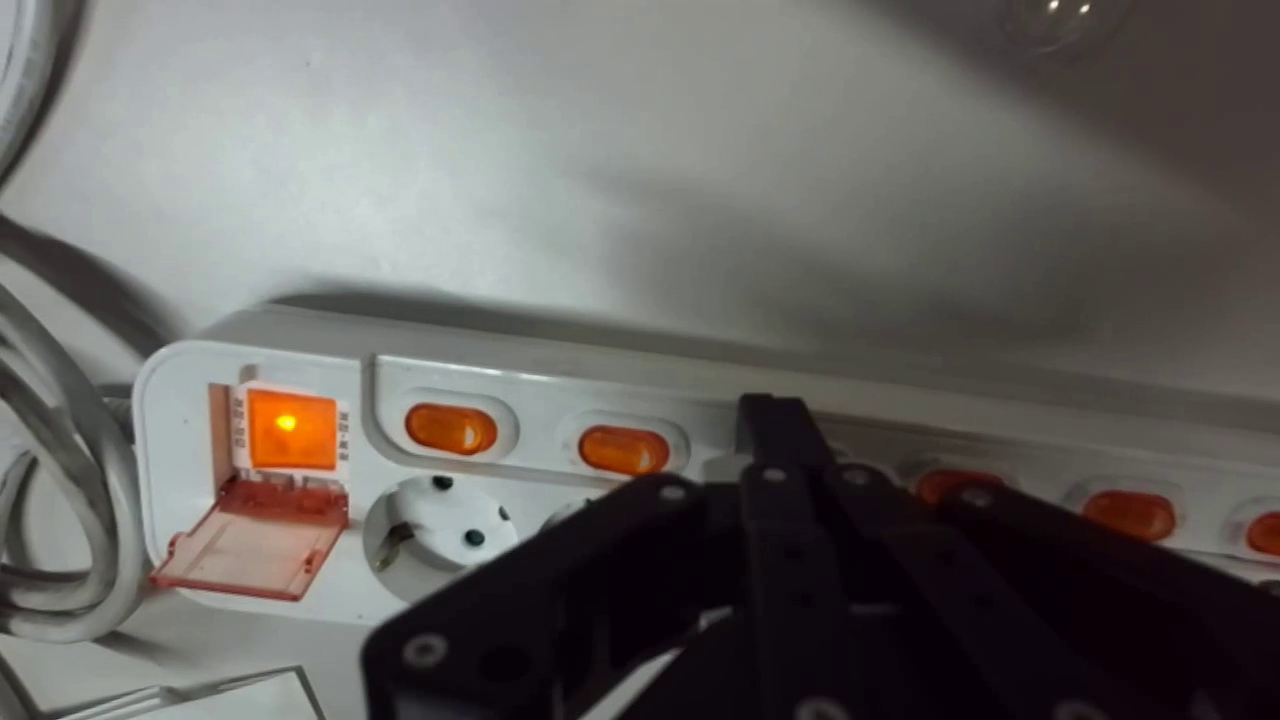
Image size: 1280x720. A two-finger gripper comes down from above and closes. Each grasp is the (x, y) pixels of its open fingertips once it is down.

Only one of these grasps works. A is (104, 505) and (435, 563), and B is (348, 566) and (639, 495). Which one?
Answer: A

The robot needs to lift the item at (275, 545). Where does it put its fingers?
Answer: [[130, 572], [418, 511]]

